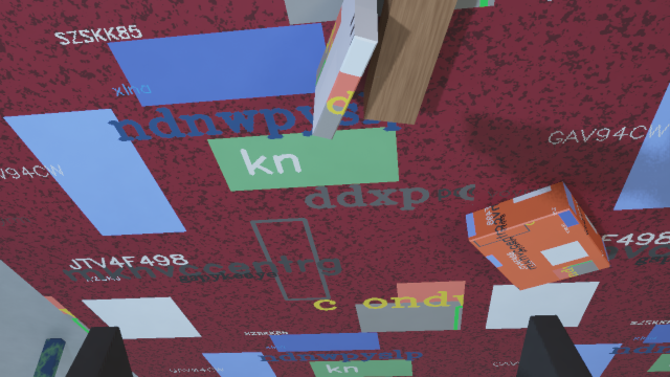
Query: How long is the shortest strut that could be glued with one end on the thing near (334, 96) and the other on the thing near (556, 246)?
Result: 15.8 centimeters.
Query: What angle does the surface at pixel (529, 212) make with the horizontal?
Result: 90 deg.
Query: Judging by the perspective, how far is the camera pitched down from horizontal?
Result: 37 deg.
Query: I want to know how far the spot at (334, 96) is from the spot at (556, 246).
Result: 22.4 centimeters.
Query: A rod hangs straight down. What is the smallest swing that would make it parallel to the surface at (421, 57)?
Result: 90 deg.
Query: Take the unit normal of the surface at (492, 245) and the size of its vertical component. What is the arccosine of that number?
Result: 0 deg.
